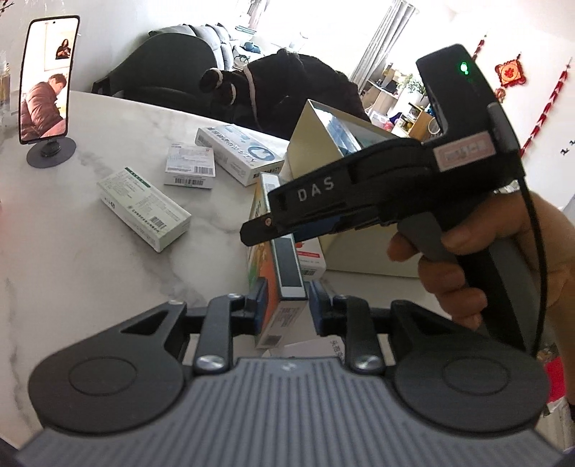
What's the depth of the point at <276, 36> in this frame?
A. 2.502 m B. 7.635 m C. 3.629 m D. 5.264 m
C.
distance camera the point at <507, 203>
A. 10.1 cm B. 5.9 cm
A.
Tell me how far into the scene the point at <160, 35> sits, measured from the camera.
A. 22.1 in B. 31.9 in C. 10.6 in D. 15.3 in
B.
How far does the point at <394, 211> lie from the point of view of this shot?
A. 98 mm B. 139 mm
B.
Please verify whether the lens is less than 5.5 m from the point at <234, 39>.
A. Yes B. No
A.
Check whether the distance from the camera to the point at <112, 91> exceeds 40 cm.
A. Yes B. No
A.
